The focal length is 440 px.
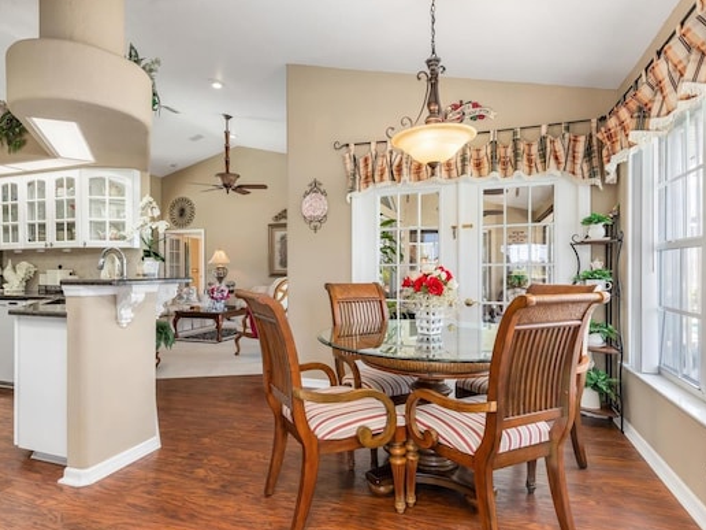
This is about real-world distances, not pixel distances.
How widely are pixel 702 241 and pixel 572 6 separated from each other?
1494 mm

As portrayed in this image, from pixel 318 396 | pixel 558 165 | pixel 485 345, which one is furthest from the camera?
pixel 558 165

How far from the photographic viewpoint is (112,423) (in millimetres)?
2530

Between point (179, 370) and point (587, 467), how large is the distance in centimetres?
405

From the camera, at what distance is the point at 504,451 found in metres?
1.76

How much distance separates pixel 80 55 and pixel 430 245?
2.90 meters

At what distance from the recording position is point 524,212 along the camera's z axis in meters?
3.79

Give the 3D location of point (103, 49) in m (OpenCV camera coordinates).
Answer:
(-1.45, -1.24, 2.52)

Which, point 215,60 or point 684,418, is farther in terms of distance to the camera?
point 215,60

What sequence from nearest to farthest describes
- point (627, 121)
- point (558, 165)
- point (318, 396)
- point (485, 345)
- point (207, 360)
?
point (318, 396)
point (485, 345)
point (627, 121)
point (558, 165)
point (207, 360)

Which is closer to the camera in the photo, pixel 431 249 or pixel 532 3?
pixel 532 3

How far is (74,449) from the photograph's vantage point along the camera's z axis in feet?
7.79

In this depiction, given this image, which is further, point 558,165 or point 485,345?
point 558,165

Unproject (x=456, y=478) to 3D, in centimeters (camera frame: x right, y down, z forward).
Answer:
(54, 112, 236)

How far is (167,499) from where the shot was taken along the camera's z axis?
222cm

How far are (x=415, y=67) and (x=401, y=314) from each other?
2185mm

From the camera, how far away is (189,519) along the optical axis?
80.7 inches

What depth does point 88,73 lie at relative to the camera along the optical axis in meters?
2.40

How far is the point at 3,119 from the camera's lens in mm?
4173

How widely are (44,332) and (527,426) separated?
264cm

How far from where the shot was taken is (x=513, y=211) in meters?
3.82

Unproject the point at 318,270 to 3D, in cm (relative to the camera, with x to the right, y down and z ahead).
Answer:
(-34, 5, 424)

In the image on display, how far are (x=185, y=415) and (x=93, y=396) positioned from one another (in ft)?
3.83
